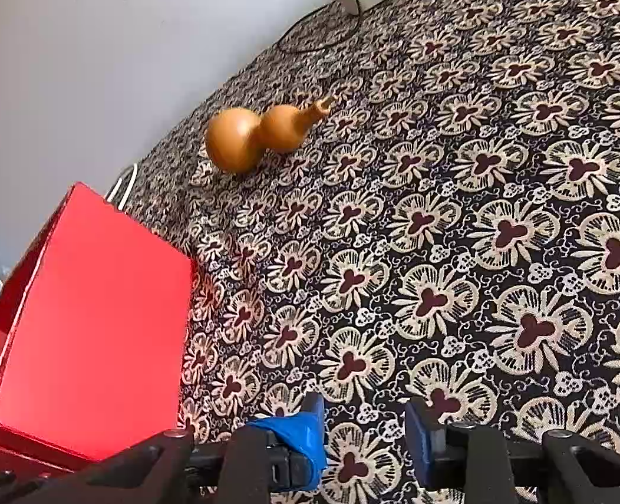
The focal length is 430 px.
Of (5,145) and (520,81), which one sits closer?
(520,81)

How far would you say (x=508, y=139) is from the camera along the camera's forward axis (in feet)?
0.70

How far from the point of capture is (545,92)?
0.21m

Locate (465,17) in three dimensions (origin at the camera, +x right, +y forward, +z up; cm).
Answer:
(11.7, 30.2, 19.2)

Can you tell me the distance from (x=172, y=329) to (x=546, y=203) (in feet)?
0.86

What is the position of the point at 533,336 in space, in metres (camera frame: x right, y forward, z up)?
(0.086, 0.152, -0.032)

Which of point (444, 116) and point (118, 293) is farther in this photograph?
point (118, 293)

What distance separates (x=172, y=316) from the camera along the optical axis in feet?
1.05

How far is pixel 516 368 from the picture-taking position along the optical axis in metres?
0.15

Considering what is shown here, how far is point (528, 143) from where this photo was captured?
203 mm

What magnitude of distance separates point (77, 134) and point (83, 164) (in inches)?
2.54

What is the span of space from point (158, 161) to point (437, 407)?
1.933 ft

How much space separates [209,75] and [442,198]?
0.53m

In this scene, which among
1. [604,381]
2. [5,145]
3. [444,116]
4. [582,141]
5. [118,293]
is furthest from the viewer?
[5,145]

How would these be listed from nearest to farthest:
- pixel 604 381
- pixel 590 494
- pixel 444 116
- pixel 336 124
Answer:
1. pixel 590 494
2. pixel 604 381
3. pixel 444 116
4. pixel 336 124

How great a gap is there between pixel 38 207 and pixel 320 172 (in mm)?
748

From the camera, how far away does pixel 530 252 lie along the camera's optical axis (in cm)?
17.3

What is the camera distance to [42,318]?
0.23 metres

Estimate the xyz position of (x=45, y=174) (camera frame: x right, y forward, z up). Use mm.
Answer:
(-517, 736, 160)

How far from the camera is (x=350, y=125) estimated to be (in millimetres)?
324

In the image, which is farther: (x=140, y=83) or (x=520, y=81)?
(x=140, y=83)

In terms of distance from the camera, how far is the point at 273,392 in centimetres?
22.9

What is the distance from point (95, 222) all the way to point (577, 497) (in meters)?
0.32
